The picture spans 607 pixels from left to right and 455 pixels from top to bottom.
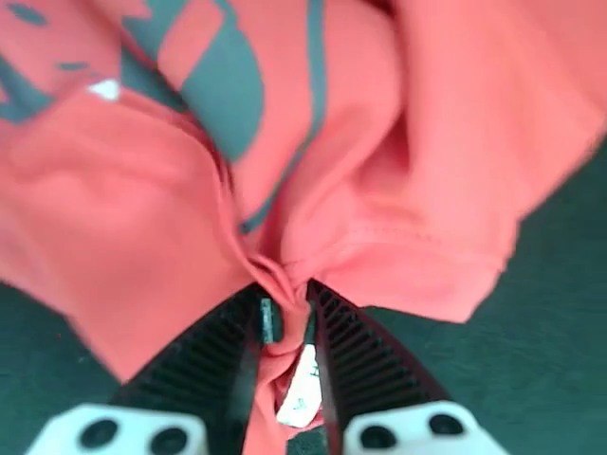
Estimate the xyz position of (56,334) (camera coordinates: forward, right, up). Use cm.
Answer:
(18.2, -10.2, -4.8)

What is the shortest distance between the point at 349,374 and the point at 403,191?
61 mm

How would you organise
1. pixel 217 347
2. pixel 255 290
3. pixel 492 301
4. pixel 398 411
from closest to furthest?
pixel 398 411 < pixel 217 347 < pixel 255 290 < pixel 492 301

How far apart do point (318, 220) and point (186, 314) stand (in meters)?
0.06

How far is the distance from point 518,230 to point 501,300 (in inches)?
1.22

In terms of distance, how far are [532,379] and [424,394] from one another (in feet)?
0.41

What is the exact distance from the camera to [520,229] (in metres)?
0.15

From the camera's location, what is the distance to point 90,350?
18.5cm

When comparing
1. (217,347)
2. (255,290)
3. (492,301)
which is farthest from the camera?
(492,301)

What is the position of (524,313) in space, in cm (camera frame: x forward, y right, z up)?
(16.8, 8.7, -3.6)

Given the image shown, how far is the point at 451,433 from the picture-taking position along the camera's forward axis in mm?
75

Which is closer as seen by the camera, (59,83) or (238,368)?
(238,368)

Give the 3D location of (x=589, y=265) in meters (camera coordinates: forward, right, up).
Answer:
(0.158, 0.106, -0.016)

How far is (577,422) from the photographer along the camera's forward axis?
0.19 m

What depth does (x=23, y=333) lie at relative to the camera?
183 millimetres

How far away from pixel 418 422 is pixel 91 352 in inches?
6.15

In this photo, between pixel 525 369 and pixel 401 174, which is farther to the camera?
pixel 525 369

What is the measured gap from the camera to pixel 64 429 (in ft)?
0.24

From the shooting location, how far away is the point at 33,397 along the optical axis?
0.652 ft

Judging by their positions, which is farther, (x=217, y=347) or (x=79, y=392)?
(x=79, y=392)

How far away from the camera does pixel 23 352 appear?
0.612 feet

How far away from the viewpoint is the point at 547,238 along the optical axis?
153 mm

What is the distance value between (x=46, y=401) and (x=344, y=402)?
177 millimetres
